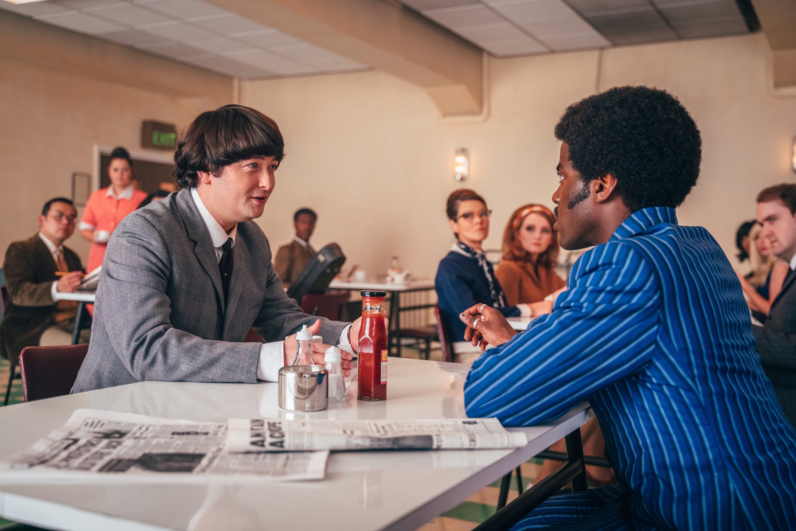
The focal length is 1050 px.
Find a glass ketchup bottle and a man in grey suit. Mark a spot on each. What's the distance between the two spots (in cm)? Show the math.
Glass ketchup bottle: at (372, 348), depth: about 188.4 cm
Man in grey suit: at (200, 270), depth: about 225.1 cm
Offset across the image: about 40.1 cm
Depth offset = 225.1 - 188.4 = 36.7 cm
Distance = sqrt(offset across the image^2 + depth offset^2) = sqrt(40.1^2 + 36.7^2) = 54.4 cm
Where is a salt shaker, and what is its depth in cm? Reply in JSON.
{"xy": [335, 375], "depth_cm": 186.1}
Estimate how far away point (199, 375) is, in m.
2.026
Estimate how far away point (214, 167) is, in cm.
232.3
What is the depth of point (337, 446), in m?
1.581
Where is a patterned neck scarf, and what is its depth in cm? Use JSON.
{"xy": [488, 274], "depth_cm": 386.1}
